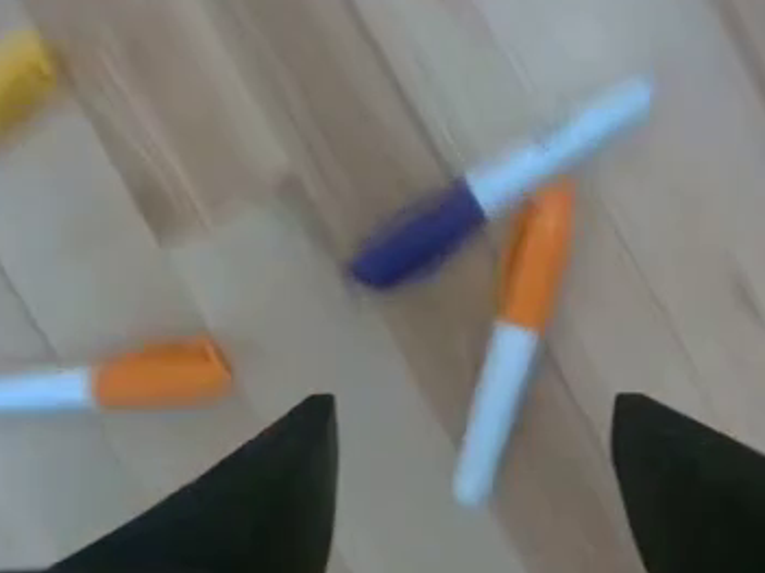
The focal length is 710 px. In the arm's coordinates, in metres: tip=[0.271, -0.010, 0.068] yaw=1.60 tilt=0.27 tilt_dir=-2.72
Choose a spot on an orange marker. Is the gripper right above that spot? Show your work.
Orange marker: at (513, 336)
Where the gripper would land: (480, 331)
Gap right in the image: about 0.008 m
Gap up in the image: about 0.001 m
Image right, in the arm's axes = (cos(yaw), sin(yaw)) = (cos(1.60), sin(1.60)) = (-0.029, 1.000)
Image up, in the arm's axes = (-sin(yaw), cos(yaw)) = (-1.000, -0.029)
Move = gap right * image right + gap up * image up = 0.008 * (-0.029, 1.000) + 0.001 * (-1.000, -0.029) = (-0.001, 0.008) m
New position = tip + move = (0.271, -0.010) + (-0.001, 0.008) = (0.270, -0.002) m
Distance to move = sqrt((-0.001)^2 + 0.008^2) = 0.008 m
Lined up (within 0.02 m)? 0.008 < 0.02, so yes
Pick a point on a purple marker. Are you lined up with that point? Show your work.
Purple marker: at (450, 216)
Where the gripper would land: (480, 331)
Gap right in the image: about -0.008 m
Gap up in the image: about 0.030 m
Image right, in the arm's axes = (cos(yaw), sin(yaw)) = (cos(1.60), sin(1.60)) = (-0.029, 1.000)
Image up, in the arm's axes = (-sin(yaw), cos(yaw)) = (-1.000, -0.029)
Move = gap right * image right + gap up * image up = -0.008 * (-0.029, 1.000) + 0.030 * (-1.000, -0.029) = (-0.030, -0.009) m
New position = tip + move = (0.271, -0.010) + (-0.030, -0.009) = (0.241, -0.019) m
Distance to move = sqrt((-0.030)^2 + (-0.009)^2) = 0.031 m
Lined up (within 0.02 m)? 0.031 >= 0.02, so no
